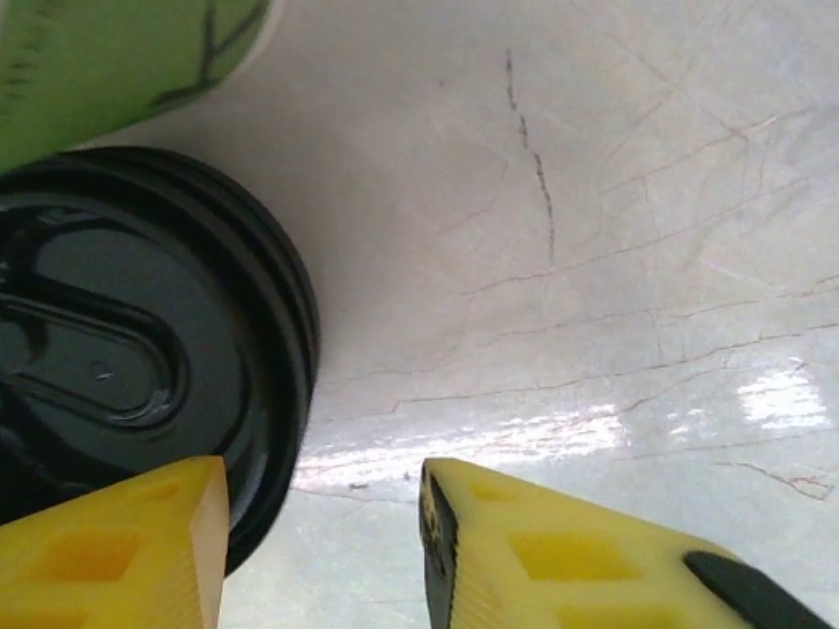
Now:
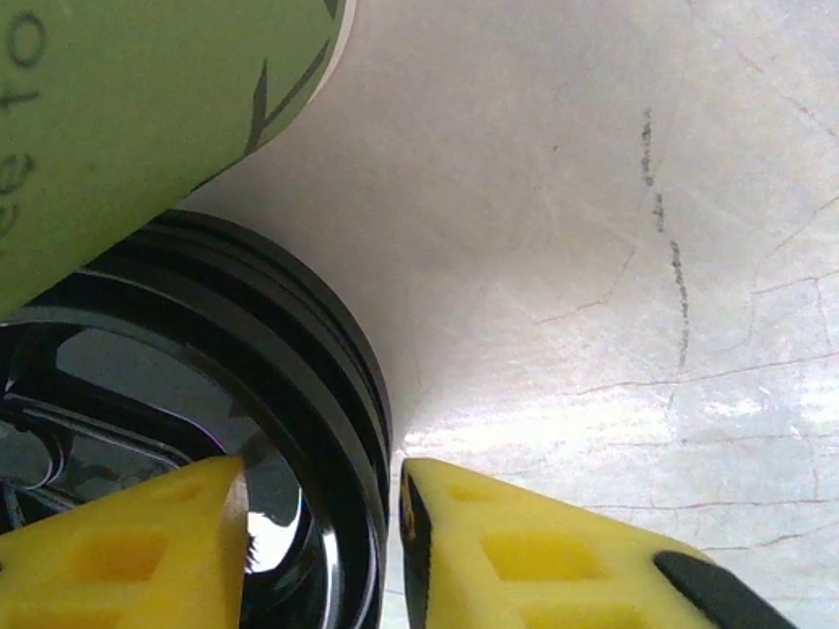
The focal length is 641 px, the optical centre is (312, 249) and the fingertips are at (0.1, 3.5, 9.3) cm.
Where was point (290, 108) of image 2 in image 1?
[234, 50]
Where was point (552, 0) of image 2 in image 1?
out of view
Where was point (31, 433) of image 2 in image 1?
[13, 323]
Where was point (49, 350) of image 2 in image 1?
[33, 253]
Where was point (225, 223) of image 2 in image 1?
[176, 151]
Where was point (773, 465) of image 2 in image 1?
[627, 339]
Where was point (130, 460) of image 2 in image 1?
[102, 348]
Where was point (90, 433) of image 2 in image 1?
[66, 323]
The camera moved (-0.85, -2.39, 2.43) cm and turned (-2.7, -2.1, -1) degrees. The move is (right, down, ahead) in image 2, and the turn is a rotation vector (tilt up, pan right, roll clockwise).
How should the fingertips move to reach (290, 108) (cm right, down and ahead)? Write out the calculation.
In image 1: (234, 50)
Lens distortion: small
Corrected for the turn = (234, 50) rotated by (2.7, 2.1, 1) degrees = (260, 16)
Disparity in y = 16 - 108 = -92 px
Pixels from centre = 16 - 249 = -233 px
Depth = (focal length × move down - pixels from centre × move ahead) / disparity = (641 × (-2.39) - (-233) × 2.43) / (-92) = (-1531.99 - (-566.19)) / (-92) = -965.8 / (-92) = 10.5 cm
Right of the camera = (x - centre x) × depth / focal length = (290 - 312) × 10.5 / 641 = -0.4 cm
Down from the camera = (y - centre y) × depth / focal length = (108 - 249) × 10.5 / 641 = -2.3 cm
Offset = (right, down, depth) - fingertips = (-0.4, -2.3, 10.5) - (0.1, 3.5, 9.3) = (-0.5, -5.8, 1.2) cm
If I closed now, would that point be between the fingertips? no
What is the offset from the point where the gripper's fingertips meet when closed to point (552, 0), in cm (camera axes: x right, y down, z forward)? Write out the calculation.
In image 1: out of view, so can't triangulate
Depth by eye ≈ 10.2 cm
Right of the camera = (x - centre x) × depth / focal length = (552 - 312) × 10.2 / 641 = 3.8 cm
Down from the camera = (y - centre y) × depth / focal length = (0 - 249) × 10.2 / 641 = -4.0 cm
Offset = (right, down, depth) - fingertips = (3.8, -4.0, 10.2) - (0.1, 3.5, 9.3) = (3.7, -7.5, 0.9) cm
If I closed now, would that point be between the fingertips? no
